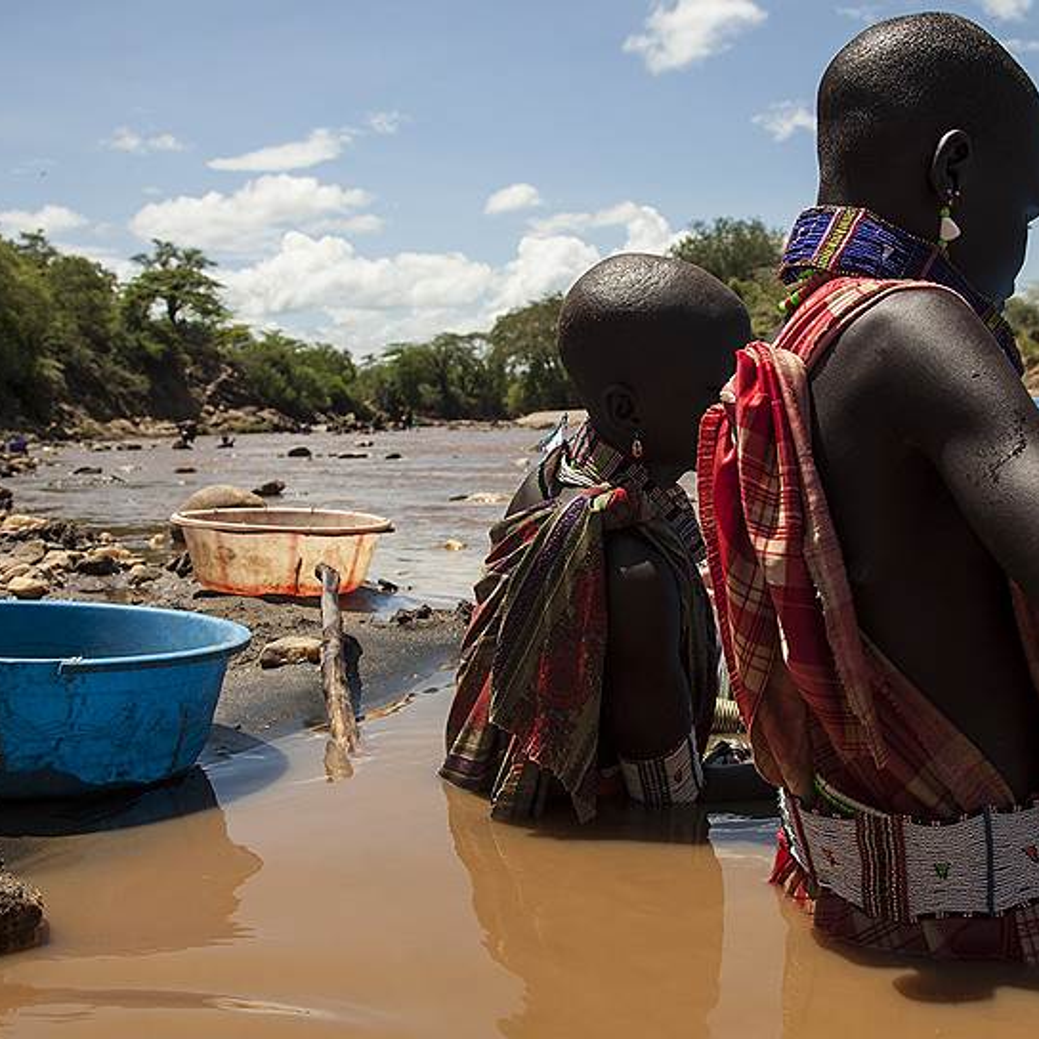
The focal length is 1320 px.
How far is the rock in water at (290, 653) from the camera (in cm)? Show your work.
Endpoints: (259, 654), (322, 648)
Actual size ≈ 24.0 cm
Size in the image = sqrt((322 - 259)^2 + (654 - 648)^2) = 63 px
Depth = focal length * actual size / size in the image = 1320 * 24.0 / 63 = 502.9 cm
